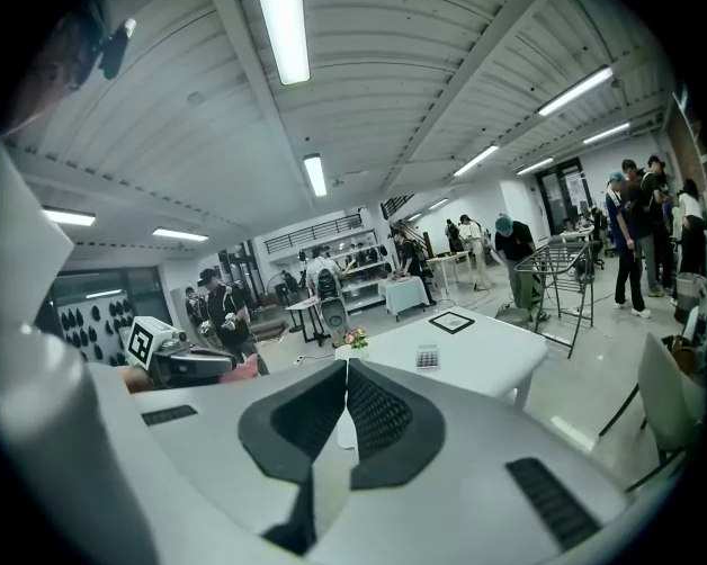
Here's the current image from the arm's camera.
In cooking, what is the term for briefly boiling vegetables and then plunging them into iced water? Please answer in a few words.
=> Blanching.
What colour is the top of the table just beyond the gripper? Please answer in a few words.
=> White.
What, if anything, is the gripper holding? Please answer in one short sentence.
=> The gripper does not appear to be holding anything.
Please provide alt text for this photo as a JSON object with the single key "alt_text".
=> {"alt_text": "Fisheye view from a gripper in a busy workshop, with several people standing among tables beneath bright ceiling lights."}
how far is the surface at <447, 317> from the calculator at <427, 358> in real life
I need it in meters.
=> 0.38m.
